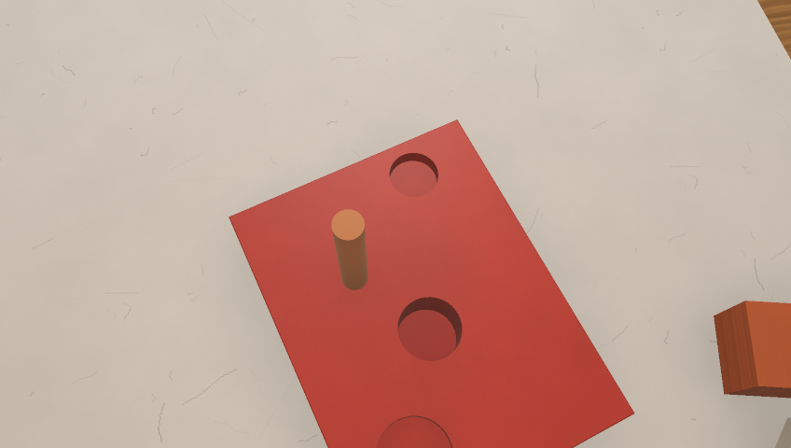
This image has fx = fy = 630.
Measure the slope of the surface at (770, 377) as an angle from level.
0°
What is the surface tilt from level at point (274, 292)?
0°
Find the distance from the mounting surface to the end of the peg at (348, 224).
6.6cm
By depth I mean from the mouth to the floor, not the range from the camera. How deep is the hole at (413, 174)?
0.9cm
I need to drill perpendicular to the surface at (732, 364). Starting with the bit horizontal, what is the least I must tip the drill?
0°
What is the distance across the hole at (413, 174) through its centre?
2.4cm
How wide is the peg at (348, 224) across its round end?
1.2cm
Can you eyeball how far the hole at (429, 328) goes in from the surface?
2.4cm
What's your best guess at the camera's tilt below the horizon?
68°
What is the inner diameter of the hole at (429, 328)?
2.9cm
